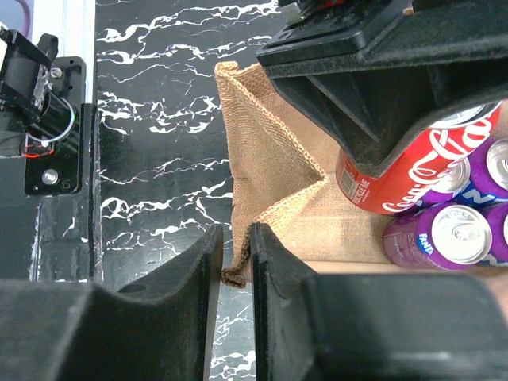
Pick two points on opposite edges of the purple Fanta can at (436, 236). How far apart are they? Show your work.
True span ≈ 11.3 cm
Opposite edges: (383, 236), (490, 236)
Span in pixels = 490 − 383 = 107 px
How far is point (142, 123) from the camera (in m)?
0.42
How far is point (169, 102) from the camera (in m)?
0.43
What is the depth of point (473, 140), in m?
0.13
